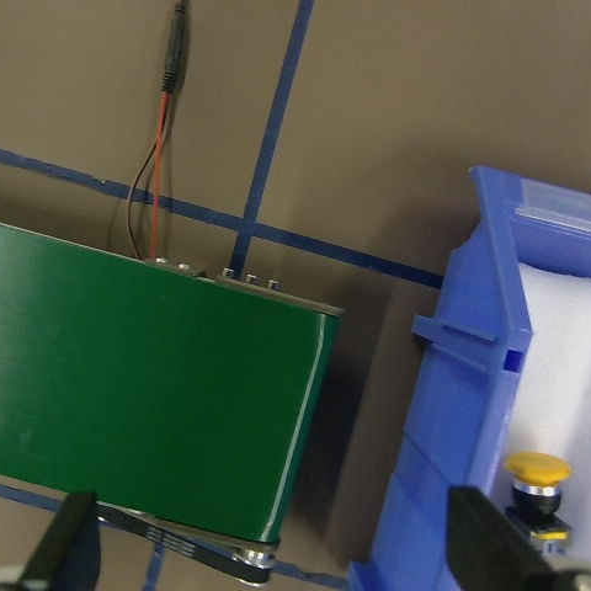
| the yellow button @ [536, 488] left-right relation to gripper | Right |
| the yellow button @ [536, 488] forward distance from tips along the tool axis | 19.7 centimeters |
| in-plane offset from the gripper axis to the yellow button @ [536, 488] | Right by 18.4 centimeters, down by 8.5 centimeters |
